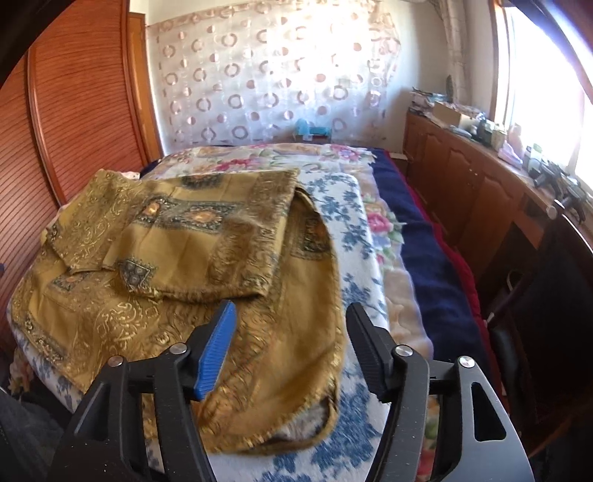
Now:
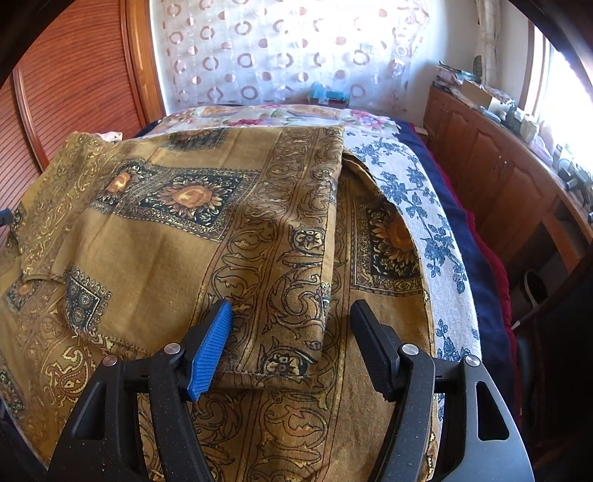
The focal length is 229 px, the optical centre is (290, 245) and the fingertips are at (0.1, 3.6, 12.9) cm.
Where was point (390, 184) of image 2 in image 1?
[328, 203]
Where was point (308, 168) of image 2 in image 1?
[272, 198]
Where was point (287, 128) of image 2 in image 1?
[261, 173]
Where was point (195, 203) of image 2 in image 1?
[206, 220]
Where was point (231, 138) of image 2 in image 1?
[225, 181]
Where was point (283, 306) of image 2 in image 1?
[253, 257]
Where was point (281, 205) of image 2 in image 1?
[254, 218]
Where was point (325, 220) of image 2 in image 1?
[277, 224]
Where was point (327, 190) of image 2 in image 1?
[280, 209]
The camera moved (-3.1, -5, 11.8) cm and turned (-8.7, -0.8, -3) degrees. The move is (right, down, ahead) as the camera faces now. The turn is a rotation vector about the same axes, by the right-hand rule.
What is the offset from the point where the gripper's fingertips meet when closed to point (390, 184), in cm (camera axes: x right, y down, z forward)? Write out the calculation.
Same point in image 1: (328, 203)
Lens distortion: too large to triangulate
Depth ≈ 20.0 cm
Right of the camera ≈ 9.7 cm
Down from the camera ≈ -5.9 cm
Offset = (right, down, depth) - fingertips = (9.7, -5.9, 20.0) - (0.1, 3.6, 12.9) = (9.6, -9.5, 7.1) cm
Would the fingertips close on that exact spot? no
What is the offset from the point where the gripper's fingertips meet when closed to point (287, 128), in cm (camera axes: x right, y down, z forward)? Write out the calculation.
Same point in image 1: (261, 173)
Lens distortion: too large to triangulate
Depth ≈ 23.0 cm
Right of the camera ≈ -0.3 cm
Down from the camera ≈ -12.9 cm
Offset = (right, down, depth) - fingertips = (-0.3, -12.9, 23.0) - (0.1, 3.6, 12.9) = (-0.4, -16.5, 10.1) cm
Would the fingertips close on that exact spot? no
